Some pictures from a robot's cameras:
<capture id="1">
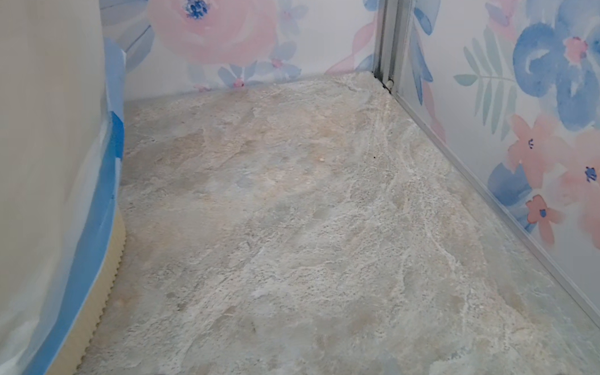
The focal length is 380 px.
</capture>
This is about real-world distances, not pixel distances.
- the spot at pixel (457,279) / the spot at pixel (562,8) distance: 0.225 m
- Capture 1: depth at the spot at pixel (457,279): 0.300 m
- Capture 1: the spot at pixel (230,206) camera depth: 0.370 m
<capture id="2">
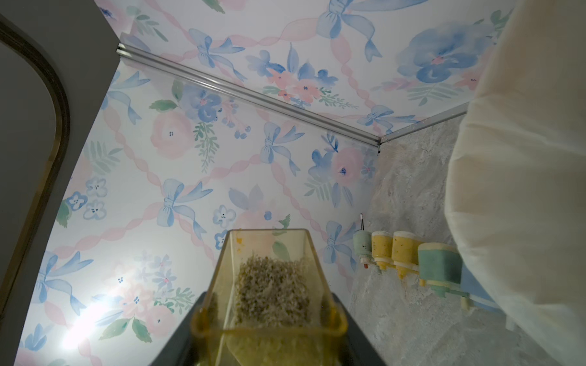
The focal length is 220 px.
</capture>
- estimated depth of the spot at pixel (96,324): 0.601 m
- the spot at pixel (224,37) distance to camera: 0.549 m
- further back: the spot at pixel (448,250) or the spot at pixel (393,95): The spot at pixel (393,95)
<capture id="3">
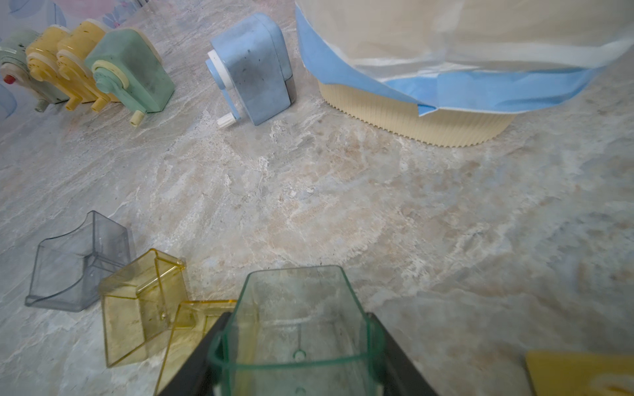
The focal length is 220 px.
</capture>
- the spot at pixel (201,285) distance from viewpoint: 0.183 m
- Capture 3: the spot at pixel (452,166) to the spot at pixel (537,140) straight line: 0.072 m
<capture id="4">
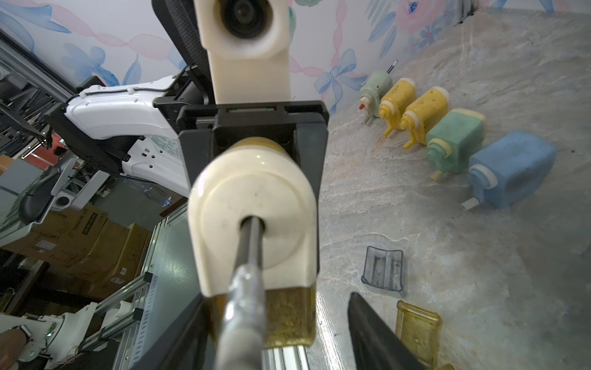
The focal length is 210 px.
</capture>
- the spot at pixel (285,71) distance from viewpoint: 0.114 m
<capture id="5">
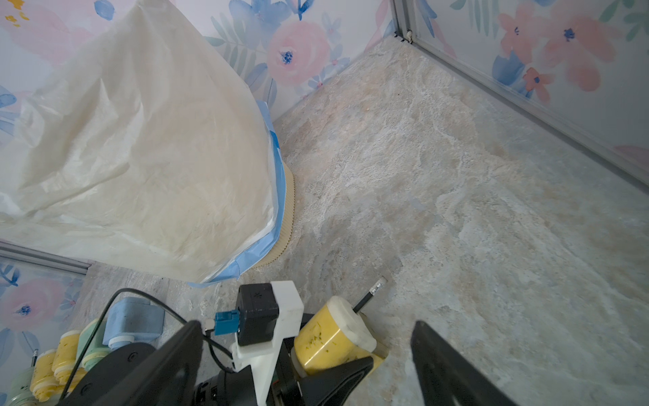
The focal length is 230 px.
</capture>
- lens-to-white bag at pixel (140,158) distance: 0.183 m
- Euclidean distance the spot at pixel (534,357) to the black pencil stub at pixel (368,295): 0.147 m
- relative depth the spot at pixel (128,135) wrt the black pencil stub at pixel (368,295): -0.093 m
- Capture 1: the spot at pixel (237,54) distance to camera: 0.517 m
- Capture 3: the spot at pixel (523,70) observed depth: 0.126 m
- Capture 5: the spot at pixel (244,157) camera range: 0.269 m
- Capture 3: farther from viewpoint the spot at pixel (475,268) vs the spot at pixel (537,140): The spot at pixel (537,140)
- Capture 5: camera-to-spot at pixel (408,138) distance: 0.364 m
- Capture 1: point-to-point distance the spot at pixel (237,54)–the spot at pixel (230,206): 0.231 m
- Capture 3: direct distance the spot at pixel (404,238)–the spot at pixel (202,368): 0.151 m
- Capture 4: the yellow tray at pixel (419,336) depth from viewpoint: 0.280 m
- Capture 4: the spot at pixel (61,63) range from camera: 0.511 m
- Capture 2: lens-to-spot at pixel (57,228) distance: 0.579 m
